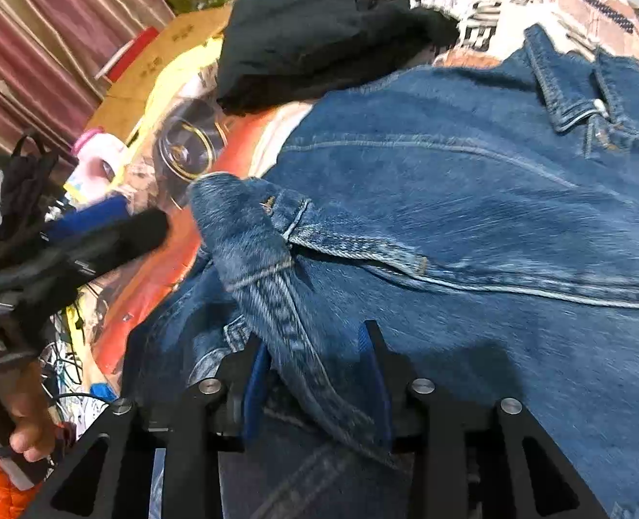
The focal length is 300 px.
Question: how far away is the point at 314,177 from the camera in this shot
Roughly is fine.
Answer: Roughly 21 cm from the viewpoint.

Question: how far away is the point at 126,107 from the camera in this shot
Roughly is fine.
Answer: Roughly 55 cm from the viewpoint.

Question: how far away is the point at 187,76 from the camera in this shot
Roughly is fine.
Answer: Roughly 36 cm from the viewpoint.

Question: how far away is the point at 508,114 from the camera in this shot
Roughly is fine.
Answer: Roughly 18 cm from the viewpoint.

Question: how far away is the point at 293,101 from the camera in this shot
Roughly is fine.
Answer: Roughly 34 cm from the viewpoint.

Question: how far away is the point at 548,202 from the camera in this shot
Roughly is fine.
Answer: Roughly 12 cm from the viewpoint.

